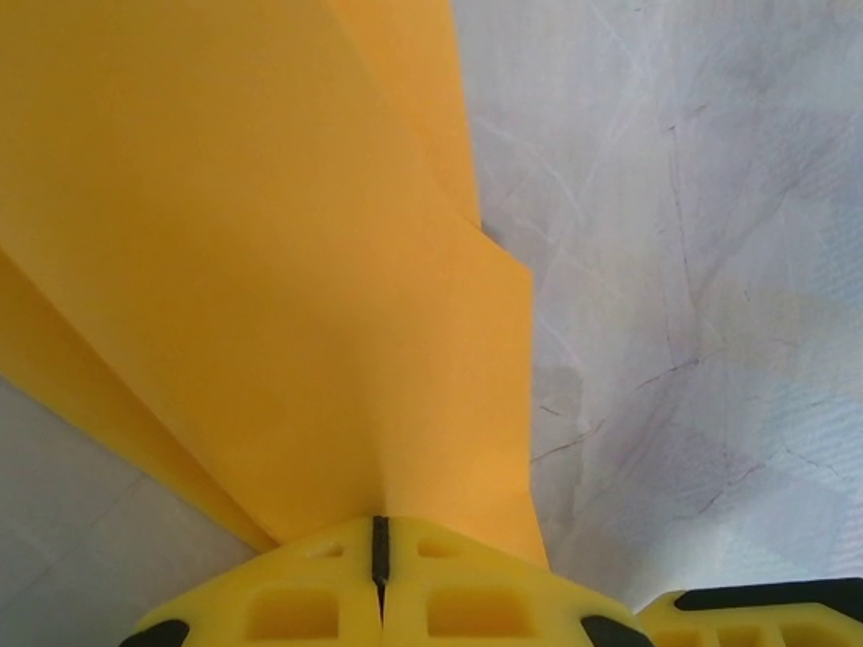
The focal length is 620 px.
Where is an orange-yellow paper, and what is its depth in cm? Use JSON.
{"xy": [155, 115], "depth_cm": 6.1}
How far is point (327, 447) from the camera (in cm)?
8.5
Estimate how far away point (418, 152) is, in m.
0.080
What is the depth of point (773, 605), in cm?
12.1
